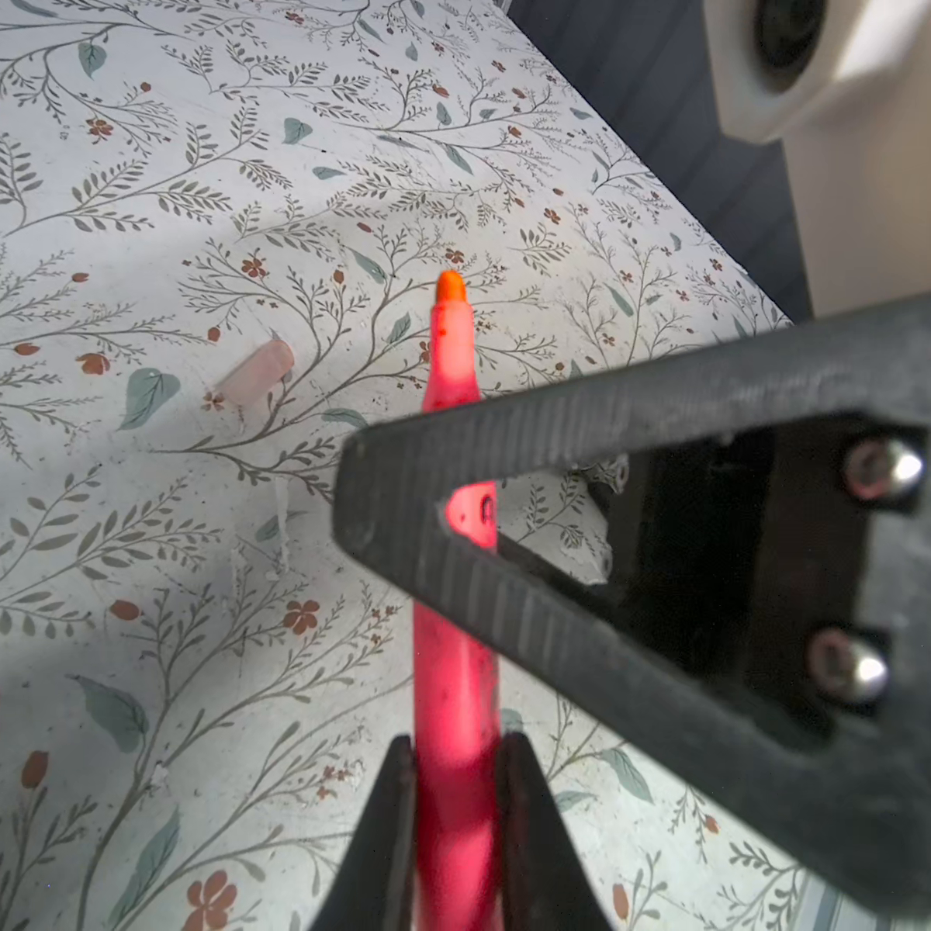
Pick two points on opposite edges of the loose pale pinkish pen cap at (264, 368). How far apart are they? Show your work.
Actual span ≈ 3.9 cm
Edge pixels: (227, 401), (289, 347)
Span in the image = √((289 − 227)² + (401 − 347)²) = 82 px
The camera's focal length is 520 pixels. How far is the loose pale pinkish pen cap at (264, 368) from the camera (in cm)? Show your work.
Distance from the camera = focal length × actual span / span in the image = 520 × 3.9 / 82 = 24.7 cm
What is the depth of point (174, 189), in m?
0.289
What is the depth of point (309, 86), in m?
0.385
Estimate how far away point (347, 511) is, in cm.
6.7
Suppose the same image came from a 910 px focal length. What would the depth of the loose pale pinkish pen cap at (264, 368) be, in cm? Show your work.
Distance from the camera = focal length × actual span / span in the image = 910 × 3.9 / 82 = 43.3 cm
